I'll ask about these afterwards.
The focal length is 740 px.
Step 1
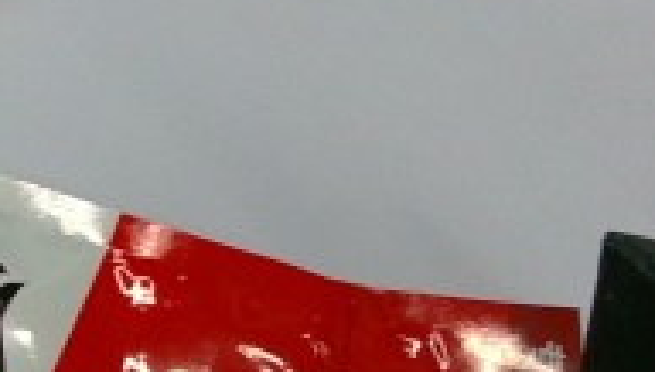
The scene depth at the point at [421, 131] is 8.4 in.
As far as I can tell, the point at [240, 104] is 7.8 in from the camera.
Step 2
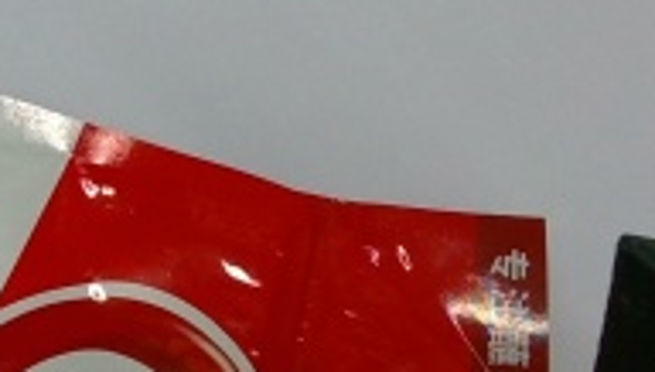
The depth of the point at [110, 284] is 5.4 in.
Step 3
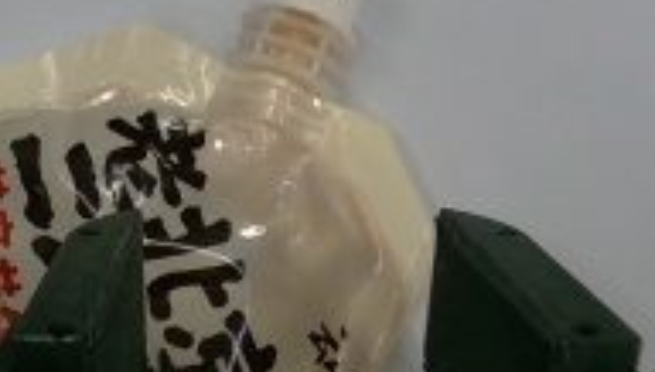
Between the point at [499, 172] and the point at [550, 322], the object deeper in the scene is the point at [499, 172].
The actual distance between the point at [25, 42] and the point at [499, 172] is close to 3.8 in.
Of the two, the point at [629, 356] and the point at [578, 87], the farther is the point at [578, 87].
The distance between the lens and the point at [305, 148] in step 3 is 5.3 in.
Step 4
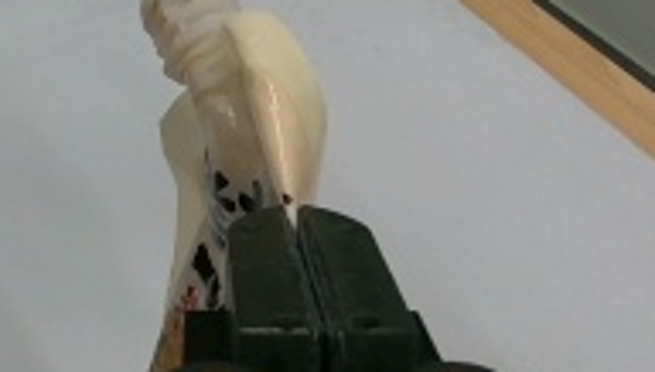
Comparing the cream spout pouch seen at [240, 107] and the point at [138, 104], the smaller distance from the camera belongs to the cream spout pouch seen at [240, 107].
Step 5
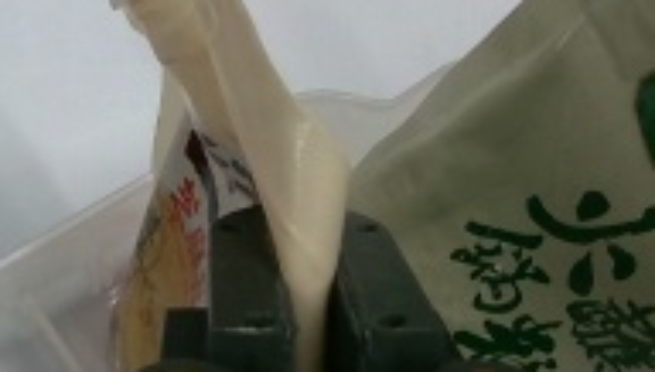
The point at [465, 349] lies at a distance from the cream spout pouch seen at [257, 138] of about 4.5 in.
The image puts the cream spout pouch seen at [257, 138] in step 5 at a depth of 3.6 in.
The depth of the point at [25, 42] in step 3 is 5.7 in.
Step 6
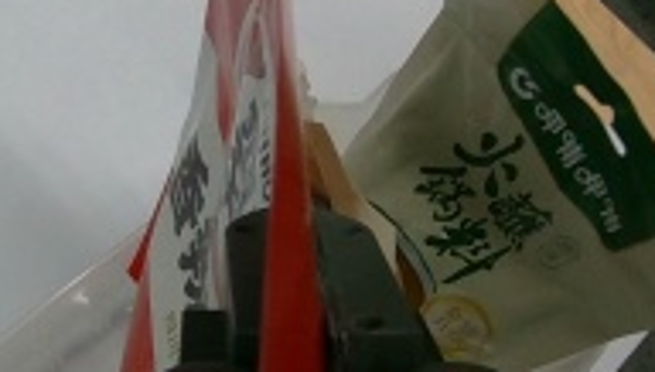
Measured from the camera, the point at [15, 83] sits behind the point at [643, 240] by 4.1 in.
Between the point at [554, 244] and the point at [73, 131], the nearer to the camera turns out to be the point at [554, 244].
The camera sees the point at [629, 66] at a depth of 19.1 in.
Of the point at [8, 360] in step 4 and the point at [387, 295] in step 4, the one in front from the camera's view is the point at [387, 295] in step 4.
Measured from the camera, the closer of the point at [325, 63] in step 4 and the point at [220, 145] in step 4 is the point at [220, 145] in step 4.
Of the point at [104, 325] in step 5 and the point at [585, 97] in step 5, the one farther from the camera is the point at [104, 325] in step 5.
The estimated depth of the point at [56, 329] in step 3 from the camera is 2.7 in.
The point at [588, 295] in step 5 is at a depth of 6.6 in.
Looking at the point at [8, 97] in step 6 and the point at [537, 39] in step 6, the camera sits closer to the point at [537, 39] in step 6.
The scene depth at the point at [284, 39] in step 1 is 8.6 in.
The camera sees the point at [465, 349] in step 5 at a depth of 7.3 in.
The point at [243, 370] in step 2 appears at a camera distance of 5.3 in.
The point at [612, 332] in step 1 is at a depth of 3.9 in.
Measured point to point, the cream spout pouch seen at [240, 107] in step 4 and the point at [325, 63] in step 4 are 14.0 in apart.
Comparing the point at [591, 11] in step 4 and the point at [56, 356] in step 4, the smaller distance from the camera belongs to the point at [56, 356] in step 4.
